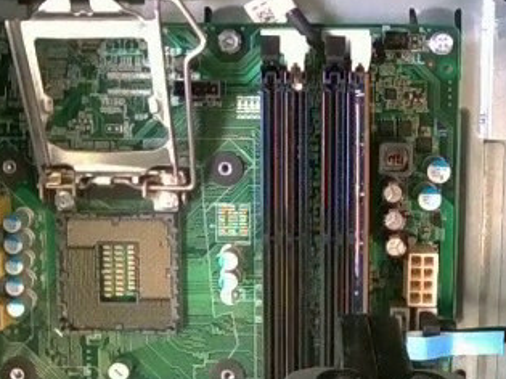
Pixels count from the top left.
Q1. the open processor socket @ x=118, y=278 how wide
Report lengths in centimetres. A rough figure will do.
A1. Roughly 4 cm.

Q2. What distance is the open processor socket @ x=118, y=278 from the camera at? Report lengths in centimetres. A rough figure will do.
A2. Looks like 22 cm.

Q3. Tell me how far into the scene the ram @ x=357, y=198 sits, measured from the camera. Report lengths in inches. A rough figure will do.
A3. Close to 8 in.

